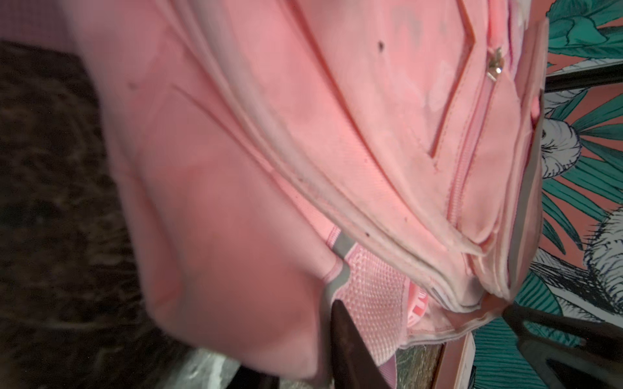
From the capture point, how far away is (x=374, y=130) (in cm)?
7.0

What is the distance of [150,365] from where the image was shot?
0.075m

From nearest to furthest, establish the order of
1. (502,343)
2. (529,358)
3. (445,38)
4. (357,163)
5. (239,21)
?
(239,21) → (357,163) → (445,38) → (529,358) → (502,343)

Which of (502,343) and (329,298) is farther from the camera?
(502,343)

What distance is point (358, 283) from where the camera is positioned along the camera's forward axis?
0.102 meters

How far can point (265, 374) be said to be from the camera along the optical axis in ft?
0.200

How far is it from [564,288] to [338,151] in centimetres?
77.4

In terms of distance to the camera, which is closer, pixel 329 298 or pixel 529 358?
pixel 329 298

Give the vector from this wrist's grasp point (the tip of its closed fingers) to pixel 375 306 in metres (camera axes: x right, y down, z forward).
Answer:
(0.036, 0.005, 0.016)

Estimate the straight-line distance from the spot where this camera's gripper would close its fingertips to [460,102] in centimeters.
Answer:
12.1

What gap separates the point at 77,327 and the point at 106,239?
24 millimetres

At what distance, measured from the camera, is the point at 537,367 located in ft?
0.527

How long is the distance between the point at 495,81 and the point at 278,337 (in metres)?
0.154

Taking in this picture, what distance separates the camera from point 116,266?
0.066 metres

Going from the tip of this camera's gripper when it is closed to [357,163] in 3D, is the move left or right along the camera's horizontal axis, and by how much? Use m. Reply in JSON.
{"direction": "right", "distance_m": 0.018}

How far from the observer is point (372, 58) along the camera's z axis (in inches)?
2.56

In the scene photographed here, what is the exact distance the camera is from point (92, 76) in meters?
0.057

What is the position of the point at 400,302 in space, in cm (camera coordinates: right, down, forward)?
(5.3, 6.0, 12.1)

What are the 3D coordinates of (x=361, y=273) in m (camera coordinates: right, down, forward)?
(0.026, 0.038, 0.102)

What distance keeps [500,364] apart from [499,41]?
0.801 metres

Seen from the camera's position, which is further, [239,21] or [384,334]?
[384,334]

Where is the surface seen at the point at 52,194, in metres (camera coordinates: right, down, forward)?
(-0.065, 0.002, 0.056)

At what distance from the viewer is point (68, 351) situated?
61 millimetres

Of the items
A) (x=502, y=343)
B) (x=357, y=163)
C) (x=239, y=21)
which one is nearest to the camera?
(x=239, y=21)

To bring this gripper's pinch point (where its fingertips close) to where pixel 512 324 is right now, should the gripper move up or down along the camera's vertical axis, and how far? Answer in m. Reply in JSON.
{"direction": "down", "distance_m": 0.056}

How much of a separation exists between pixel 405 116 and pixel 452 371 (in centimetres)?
40.3

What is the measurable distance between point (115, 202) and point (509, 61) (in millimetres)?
187
